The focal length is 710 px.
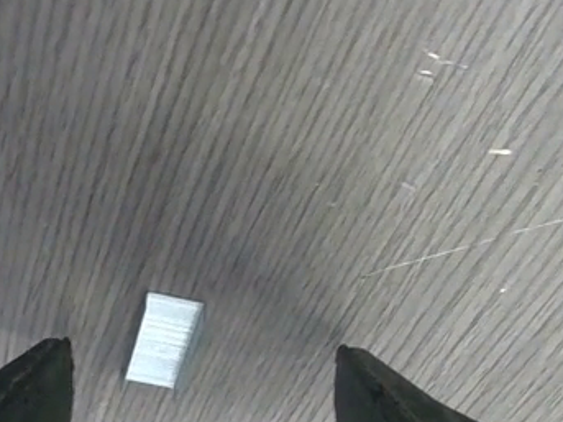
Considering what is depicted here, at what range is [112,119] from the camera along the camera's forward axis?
0.399 feet

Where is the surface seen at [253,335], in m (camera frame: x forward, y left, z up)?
(0.152, 0.006, -0.027)

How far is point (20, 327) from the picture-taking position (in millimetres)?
144

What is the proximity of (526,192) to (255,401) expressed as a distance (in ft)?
0.244

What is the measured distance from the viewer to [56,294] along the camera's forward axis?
0.141 meters

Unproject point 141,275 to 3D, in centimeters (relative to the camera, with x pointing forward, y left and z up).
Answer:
(14.0, 2.8, -1.3)

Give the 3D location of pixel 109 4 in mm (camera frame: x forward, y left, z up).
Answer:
(111, 27, 32)

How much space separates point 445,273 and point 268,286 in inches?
1.42

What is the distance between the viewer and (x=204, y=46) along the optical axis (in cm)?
11.7

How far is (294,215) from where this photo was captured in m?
0.136

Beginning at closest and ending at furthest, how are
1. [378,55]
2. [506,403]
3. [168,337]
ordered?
[378,55]
[168,337]
[506,403]

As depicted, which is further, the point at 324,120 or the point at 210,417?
the point at 210,417

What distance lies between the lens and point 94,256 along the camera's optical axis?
0.137 meters

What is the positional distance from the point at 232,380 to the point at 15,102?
0.254 ft

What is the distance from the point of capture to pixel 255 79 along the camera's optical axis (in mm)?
121

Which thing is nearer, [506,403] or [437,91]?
[437,91]

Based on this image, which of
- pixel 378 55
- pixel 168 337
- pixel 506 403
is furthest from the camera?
pixel 506 403

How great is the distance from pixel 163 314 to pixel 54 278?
24 millimetres

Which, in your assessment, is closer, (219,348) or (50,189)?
(50,189)

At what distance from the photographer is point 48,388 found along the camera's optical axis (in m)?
0.117

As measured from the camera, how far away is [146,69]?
0.118m

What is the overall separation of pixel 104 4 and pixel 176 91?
0.059 feet
